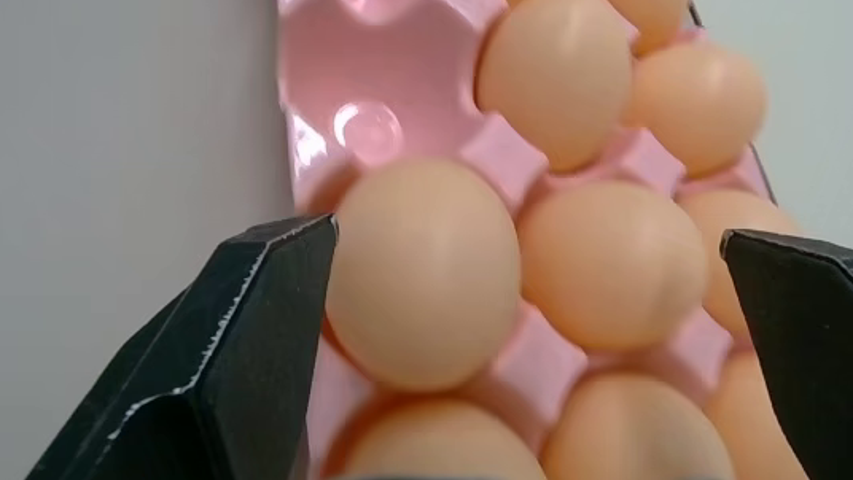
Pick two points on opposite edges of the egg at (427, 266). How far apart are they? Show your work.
Real span ≈ 4.5 cm
Edge pixels: (413, 391), (440, 159)
Apparent span = √((440 − 413)² + (391 − 159)²) = 234 px
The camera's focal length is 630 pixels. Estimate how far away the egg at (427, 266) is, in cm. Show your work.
Depth = focal length × real span / apparent span = 630 × 4.5 / 234 = 12.1 cm
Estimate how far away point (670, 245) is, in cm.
13.5
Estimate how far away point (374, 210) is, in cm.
11.7
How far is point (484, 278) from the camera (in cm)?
11.4
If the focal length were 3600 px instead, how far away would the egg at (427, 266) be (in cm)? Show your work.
Depth = focal length × real span / apparent span = 3600 × 4.5 / 234 = 69.2 cm
